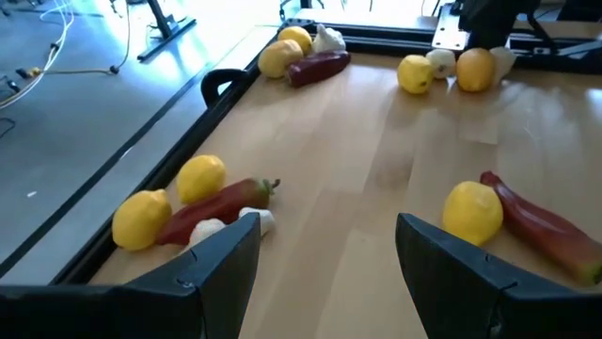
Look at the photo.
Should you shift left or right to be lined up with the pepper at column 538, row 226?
right
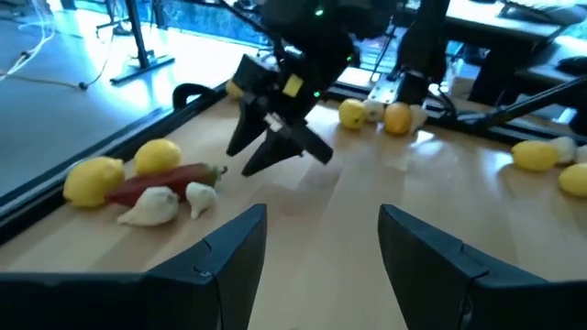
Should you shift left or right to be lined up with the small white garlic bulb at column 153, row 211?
left
